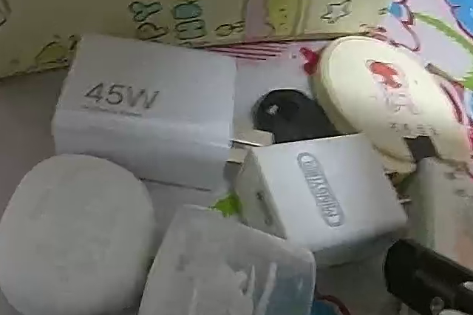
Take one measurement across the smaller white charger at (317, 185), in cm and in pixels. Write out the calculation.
Physical size ≈ 4.1 cm
Edge pixels: (311, 139), (329, 265)
Size in pixels = √((329 - 311)² + (265 - 139)²) = 127 px
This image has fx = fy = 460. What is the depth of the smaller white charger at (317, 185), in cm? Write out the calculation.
Depth = focal length × physical size / size in pixels = 460 × 4.1 / 127 = 14.9 cm
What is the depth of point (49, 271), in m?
0.123
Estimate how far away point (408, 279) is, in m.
0.129
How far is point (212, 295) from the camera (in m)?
0.087
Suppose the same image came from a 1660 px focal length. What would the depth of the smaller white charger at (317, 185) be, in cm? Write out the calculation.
Depth = focal length × physical size / size in pixels = 1660 × 4.1 / 127 = 53.6 cm
